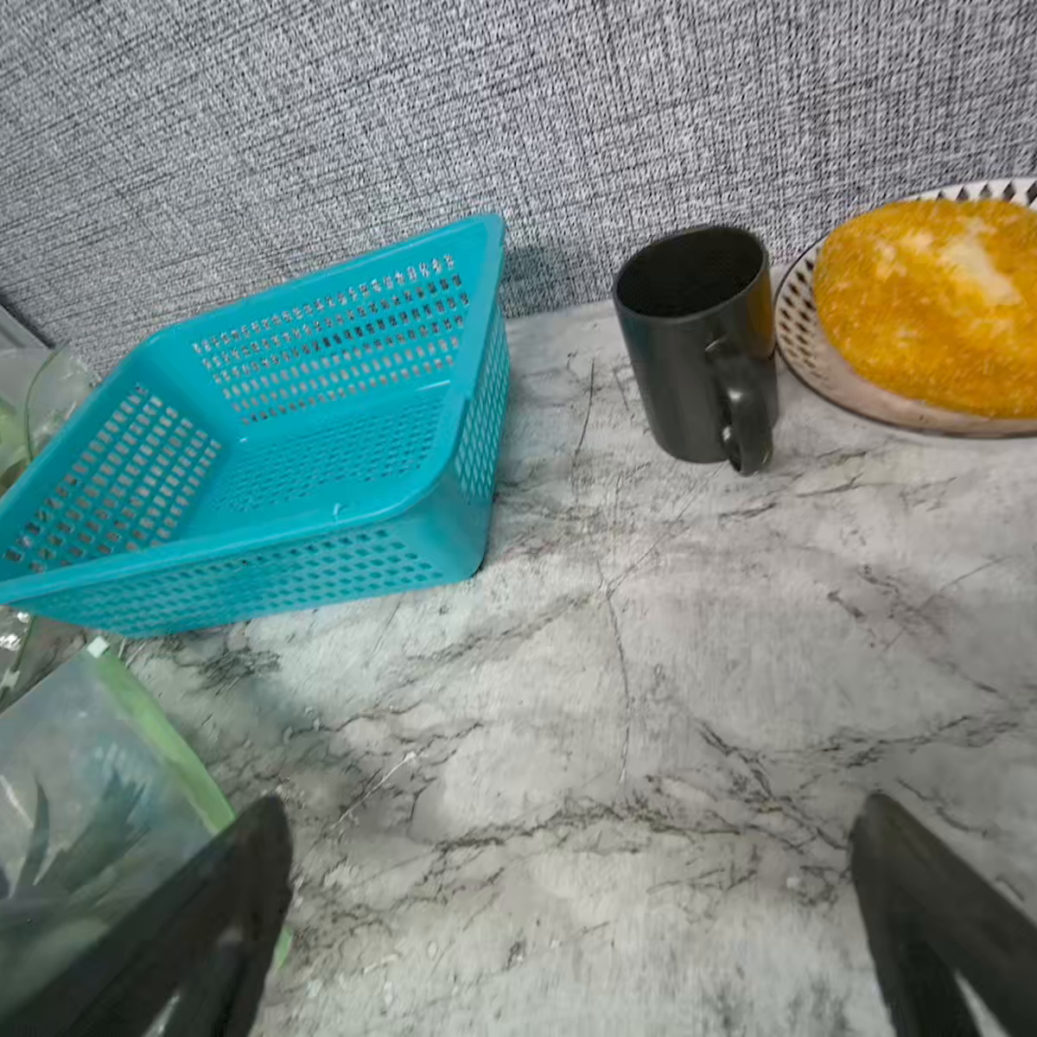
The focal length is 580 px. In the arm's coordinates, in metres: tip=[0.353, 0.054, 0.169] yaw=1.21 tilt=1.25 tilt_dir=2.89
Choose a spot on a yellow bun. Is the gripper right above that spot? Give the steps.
Yellow bun: at (983, 308)
Where the gripper would land: (719, 979)
Error right in the image: about 0.168 m
Error up in the image: about 0.218 m
Image right, in the arm's axes = (cos(yaw), sin(yaw)) = (cos(1.21), sin(1.21)) = (0.353, 0.936)
Image up, in the arm's axes = (-sin(yaw), cos(yaw)) = (-0.936, 0.353)
Move = error right * image right + error up * image up = 0.168 * (0.353, 0.936) + 0.218 * (-0.936, 0.353) = (-0.145, 0.234) m
Target = tip + move = (0.353, 0.054) + (-0.145, 0.234) = (0.208, 0.288) m
Distance to move = sqrt((-0.145)^2 + 0.234^2) = 0.275 m
Lined up (within 0.02 m)? 0.275 >= 0.02, so no
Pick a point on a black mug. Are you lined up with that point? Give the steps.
Black mug: at (690, 289)
Where the gripper would land: (719, 979)
Error right in the image: about 0.043 m (measured parallel to the ground, though from here the point appears left of the landing spot)
Error up in the image: about 0.294 m
Image right, in the arm's axes = (cos(yaw), sin(yaw)) = (cos(1.21), sin(1.21)) = (0.353, 0.936)
Image up, in the arm's axes = (-sin(yaw), cos(yaw)) = (-0.936, 0.353)
Move = error right * image right + error up * image up = 0.043 * (0.353, 0.936) + 0.294 * (-0.936, 0.353) = (-0.260, 0.144) m
Target = tip + move = (0.353, 0.054) + (-0.260, 0.144) = (0.093, 0.198) m
Distance to move = sqrt((-0.260)^2 + 0.144^2) = 0.297 m
Lined up (within 0.02 m)? 0.297 >= 0.02, so no
